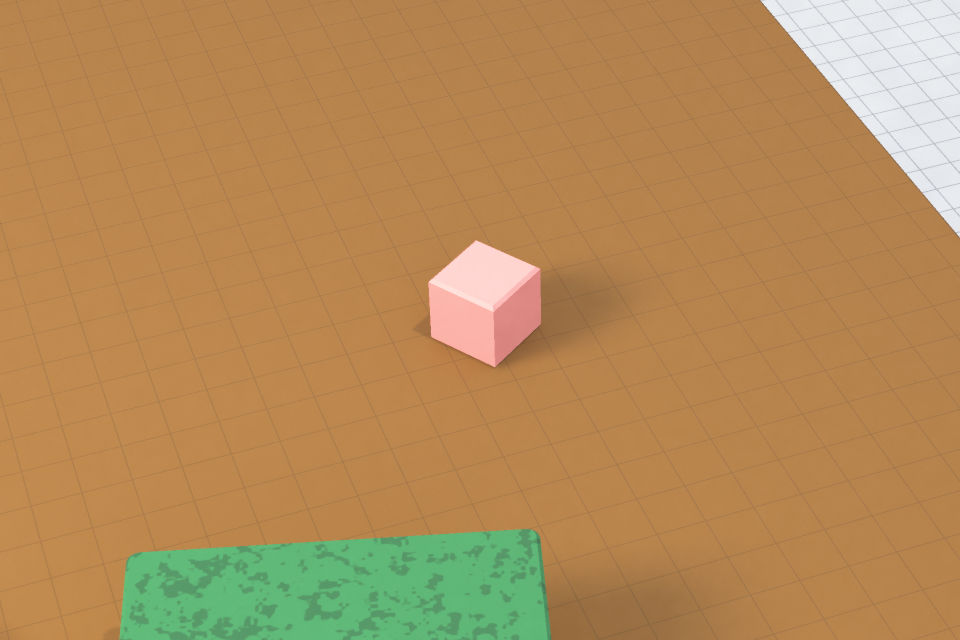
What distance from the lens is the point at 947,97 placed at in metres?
2.327

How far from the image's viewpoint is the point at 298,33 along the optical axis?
791 mm

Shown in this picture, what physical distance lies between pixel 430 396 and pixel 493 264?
44 millimetres

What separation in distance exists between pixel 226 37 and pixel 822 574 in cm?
32.5

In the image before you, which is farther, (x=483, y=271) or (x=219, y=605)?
(x=483, y=271)

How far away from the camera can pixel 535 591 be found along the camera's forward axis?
1.768ft

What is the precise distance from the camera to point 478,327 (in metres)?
0.645

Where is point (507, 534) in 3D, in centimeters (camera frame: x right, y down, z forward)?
(0.7, 5.5, 55.4)

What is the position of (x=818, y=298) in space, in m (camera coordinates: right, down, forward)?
(0.105, -0.007, 0.673)

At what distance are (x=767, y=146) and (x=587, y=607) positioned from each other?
0.707ft

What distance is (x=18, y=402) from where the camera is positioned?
2.119ft

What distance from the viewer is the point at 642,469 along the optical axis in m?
0.618

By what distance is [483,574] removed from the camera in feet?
1.784

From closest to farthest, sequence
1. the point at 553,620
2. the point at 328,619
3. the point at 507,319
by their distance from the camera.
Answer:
the point at 328,619 < the point at 553,620 < the point at 507,319

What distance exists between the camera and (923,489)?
2.000ft

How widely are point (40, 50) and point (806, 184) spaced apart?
282 millimetres

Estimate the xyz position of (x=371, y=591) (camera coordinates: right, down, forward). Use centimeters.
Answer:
(-2.7, 6.8, 54.0)

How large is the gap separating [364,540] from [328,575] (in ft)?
0.048

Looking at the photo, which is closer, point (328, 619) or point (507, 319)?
point (328, 619)

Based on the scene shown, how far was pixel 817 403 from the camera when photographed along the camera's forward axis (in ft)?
2.090

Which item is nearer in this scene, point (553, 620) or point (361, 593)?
point (361, 593)

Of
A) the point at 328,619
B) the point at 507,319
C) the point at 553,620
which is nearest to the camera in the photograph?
the point at 328,619

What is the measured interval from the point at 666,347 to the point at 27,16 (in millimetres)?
294
